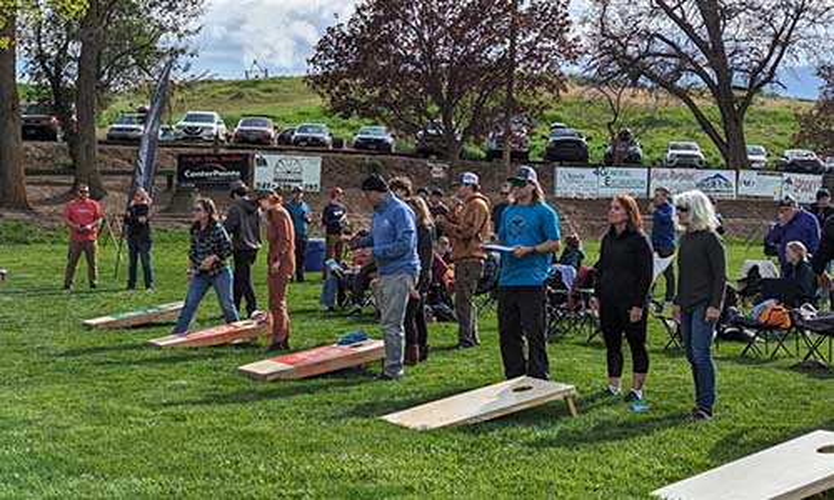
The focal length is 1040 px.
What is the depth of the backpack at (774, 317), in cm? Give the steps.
Edge pixels: (757, 319), (791, 319)
Physical span ≈ 36.0 cm
Span in the image = 791 - 757 = 34 px
Depth = focal length · physical span / span in the image = 1040 · 36.0 / 34 = 1101.2 cm
